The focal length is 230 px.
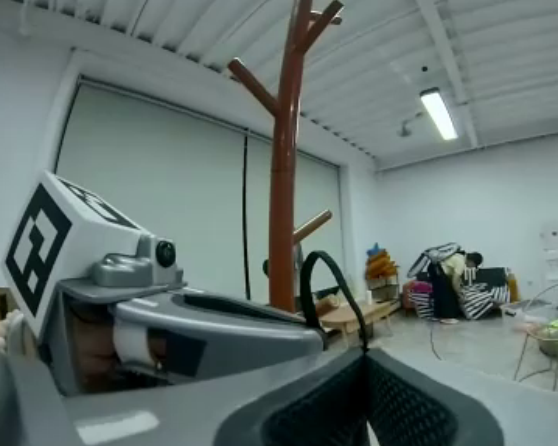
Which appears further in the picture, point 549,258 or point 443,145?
point 443,145

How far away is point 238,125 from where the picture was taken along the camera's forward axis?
8.528 feet

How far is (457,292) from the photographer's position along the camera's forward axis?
7.763 feet

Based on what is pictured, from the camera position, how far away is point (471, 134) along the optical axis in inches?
92.37

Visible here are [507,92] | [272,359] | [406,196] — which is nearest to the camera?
[272,359]

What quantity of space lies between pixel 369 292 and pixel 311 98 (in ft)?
7.69

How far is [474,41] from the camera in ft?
4.03

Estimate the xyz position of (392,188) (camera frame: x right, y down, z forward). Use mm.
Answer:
(1981, -644, 3848)

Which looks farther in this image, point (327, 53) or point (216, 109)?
point (216, 109)

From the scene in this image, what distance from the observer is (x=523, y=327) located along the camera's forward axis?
1.43 metres

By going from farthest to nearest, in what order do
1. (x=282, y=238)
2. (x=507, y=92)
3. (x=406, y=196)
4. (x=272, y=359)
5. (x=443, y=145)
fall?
(x=406, y=196) → (x=443, y=145) → (x=507, y=92) → (x=282, y=238) → (x=272, y=359)

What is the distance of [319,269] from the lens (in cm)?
304.0

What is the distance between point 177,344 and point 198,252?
89.78 inches

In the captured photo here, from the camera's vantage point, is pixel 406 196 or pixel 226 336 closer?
pixel 226 336

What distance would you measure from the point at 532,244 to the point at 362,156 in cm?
303.4

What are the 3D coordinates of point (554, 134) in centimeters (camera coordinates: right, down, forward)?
(373.0, -142.0, 173.8)

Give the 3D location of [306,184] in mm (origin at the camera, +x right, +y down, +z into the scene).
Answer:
(362, -528, 3200)

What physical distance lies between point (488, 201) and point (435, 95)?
210.8 cm

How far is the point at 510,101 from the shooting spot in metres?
1.71

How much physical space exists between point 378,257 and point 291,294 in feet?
11.55

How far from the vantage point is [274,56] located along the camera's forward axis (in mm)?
1947

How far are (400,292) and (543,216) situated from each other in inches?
102.03

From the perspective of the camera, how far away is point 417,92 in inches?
82.08
